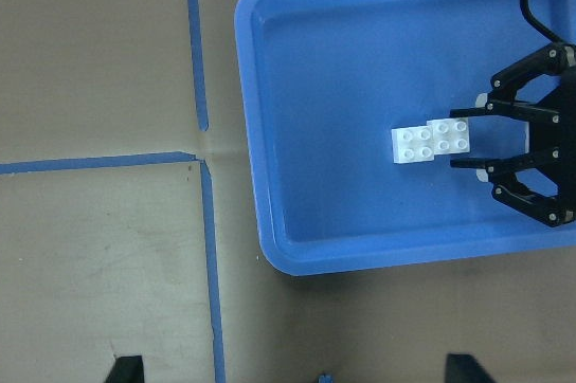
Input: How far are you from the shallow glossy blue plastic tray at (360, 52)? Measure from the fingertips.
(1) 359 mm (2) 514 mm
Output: 1
